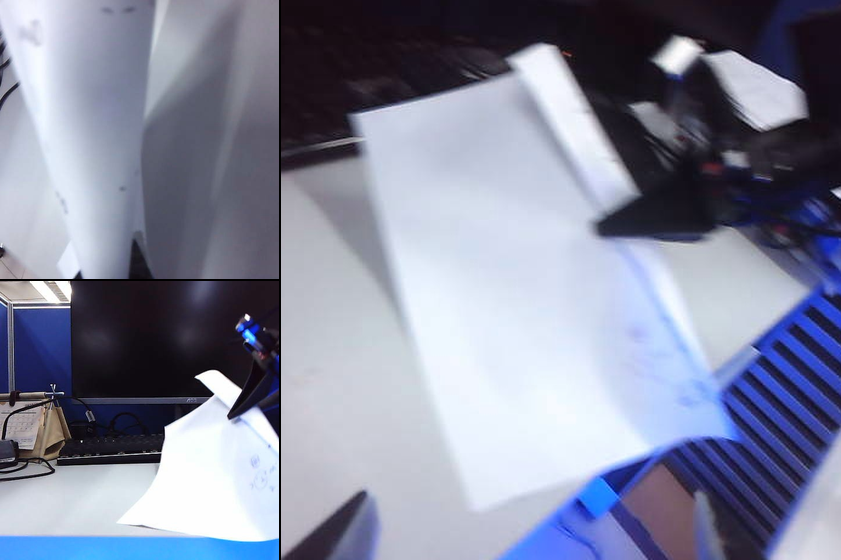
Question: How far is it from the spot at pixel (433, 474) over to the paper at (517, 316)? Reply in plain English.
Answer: My estimate is 114 millimetres.

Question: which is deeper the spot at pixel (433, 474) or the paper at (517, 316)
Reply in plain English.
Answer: I'd go with the paper at (517, 316).

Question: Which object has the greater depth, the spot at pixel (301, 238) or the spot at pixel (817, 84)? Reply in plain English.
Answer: The farther one is the spot at pixel (301, 238).

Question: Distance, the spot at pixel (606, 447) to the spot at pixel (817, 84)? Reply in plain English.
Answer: I'd say 268 millimetres.

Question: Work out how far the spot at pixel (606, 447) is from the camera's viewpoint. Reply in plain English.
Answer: The spot at pixel (606, 447) sits about 360 millimetres away.

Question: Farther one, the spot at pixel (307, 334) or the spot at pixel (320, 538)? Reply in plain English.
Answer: The spot at pixel (307, 334), it's more distant.

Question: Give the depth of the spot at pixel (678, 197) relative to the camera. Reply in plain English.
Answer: I'd say 356 millimetres.

